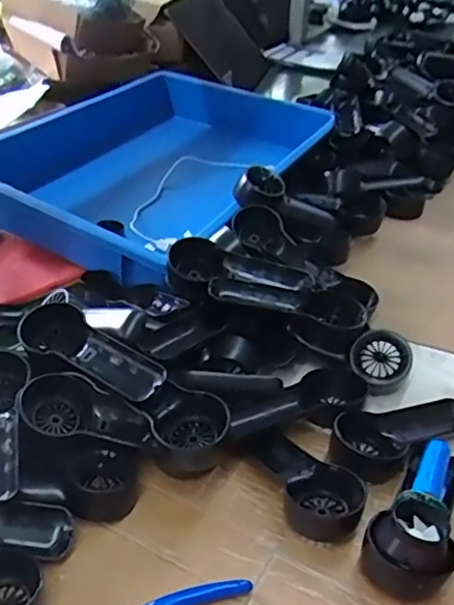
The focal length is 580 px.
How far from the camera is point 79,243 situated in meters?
0.714

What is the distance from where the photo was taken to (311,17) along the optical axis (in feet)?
6.518

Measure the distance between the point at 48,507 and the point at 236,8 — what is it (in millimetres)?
1520

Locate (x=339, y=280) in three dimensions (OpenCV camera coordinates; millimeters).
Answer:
(127, -22, 693)

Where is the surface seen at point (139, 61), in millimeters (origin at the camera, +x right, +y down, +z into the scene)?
(-188, -492, 1282)

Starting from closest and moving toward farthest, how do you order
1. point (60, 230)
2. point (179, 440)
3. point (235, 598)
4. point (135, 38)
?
point (235, 598) → point (179, 440) → point (60, 230) → point (135, 38)

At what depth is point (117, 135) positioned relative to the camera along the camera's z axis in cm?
127.5

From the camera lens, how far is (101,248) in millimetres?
695

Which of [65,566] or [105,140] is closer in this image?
[65,566]

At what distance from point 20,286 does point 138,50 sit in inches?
29.08

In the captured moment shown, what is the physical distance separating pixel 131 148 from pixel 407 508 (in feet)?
3.431

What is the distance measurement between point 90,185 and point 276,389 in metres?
0.932

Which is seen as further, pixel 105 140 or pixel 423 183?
pixel 105 140

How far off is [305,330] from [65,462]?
272 millimetres

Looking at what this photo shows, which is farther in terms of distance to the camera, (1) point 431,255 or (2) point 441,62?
(2) point 441,62

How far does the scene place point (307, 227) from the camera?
768 mm

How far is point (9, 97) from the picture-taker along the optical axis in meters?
1.060

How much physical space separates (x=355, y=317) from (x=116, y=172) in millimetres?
866

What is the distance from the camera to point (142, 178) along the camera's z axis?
131.0cm

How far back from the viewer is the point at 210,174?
0.999 m

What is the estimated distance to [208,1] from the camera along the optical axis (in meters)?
1.486

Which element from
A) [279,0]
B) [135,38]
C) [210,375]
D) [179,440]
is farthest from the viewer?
[279,0]

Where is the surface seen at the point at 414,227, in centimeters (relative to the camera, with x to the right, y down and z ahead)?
(26.3, -10.1, 88.4)
